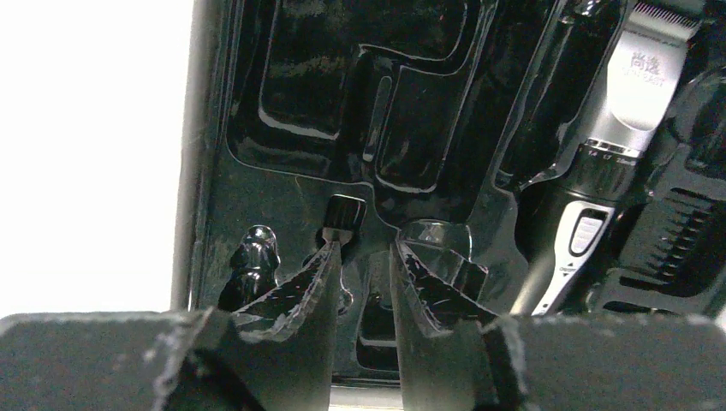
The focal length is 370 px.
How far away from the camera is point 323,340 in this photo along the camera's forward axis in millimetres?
91

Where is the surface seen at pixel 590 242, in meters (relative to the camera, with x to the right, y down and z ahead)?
(0.101, 0.016, 0.165)

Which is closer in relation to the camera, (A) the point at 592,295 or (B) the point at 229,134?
(B) the point at 229,134

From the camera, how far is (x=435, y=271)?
0.558 feet

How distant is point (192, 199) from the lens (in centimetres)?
13.1

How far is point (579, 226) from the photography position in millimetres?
161

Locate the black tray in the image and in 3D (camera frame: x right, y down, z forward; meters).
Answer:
[291, 86], at (-0.030, -0.049, 0.149)

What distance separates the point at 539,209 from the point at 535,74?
0.192 ft

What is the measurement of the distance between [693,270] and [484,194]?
12.2 cm

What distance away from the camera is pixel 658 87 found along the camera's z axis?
0.149 m

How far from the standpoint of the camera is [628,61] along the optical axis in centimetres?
14.4

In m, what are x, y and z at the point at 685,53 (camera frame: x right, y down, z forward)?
(0.131, -0.063, 0.150)

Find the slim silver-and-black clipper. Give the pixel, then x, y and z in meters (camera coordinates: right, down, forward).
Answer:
(618, 120), at (0.102, -0.035, 0.148)

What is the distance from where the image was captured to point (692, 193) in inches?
6.62

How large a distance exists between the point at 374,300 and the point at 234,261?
63mm

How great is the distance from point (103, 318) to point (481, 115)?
0.144m

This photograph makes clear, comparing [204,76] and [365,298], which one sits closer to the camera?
[204,76]

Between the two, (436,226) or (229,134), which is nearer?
(229,134)

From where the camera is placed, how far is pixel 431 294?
3.56 inches
